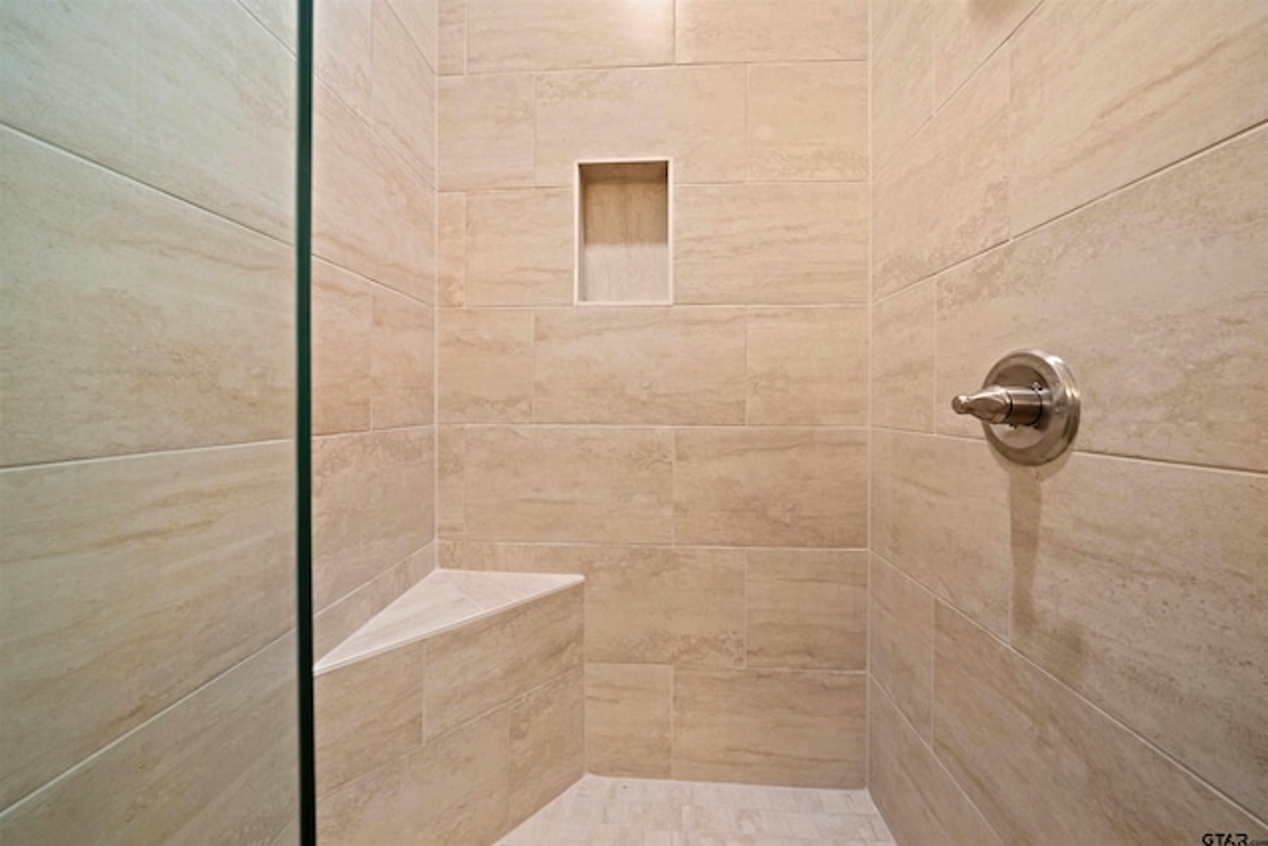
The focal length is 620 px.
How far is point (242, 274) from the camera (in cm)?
80.9
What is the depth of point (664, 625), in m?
1.457
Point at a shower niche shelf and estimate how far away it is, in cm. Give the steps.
Location: (625, 232)
Opposite edges: (625, 161), (625, 304)
Size in the image = 304 - 161 = 143 px
Physical size ≈ 35.9 cm
Distance from the camera = focal length · physical size / size in the image = 620 · 35.9 / 143 = 155.7 cm
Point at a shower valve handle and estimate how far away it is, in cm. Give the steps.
Location: (1005, 405)
Opposite edges: (951, 405), (1051, 403)
Size in the image = √((1051 - 951)² + (405 - 403)²) = 100 px
Physical size ≈ 13.2 cm
Distance from the camera = focal length · physical size / size in the image = 620 · 13.2 / 100 = 81.8 cm
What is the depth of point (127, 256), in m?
0.662
